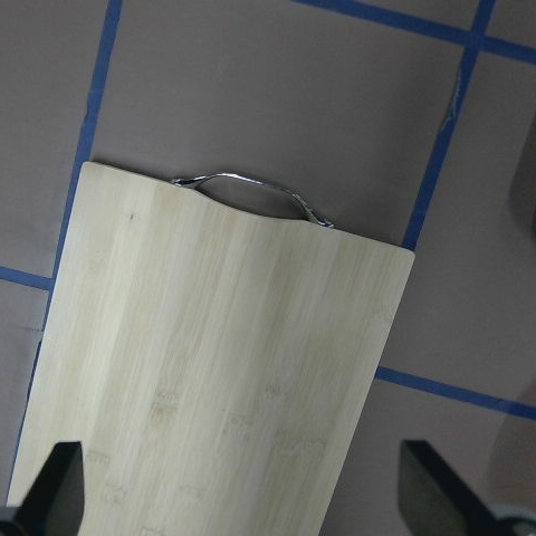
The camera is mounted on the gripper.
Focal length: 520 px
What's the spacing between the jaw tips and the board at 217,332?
0.217 meters
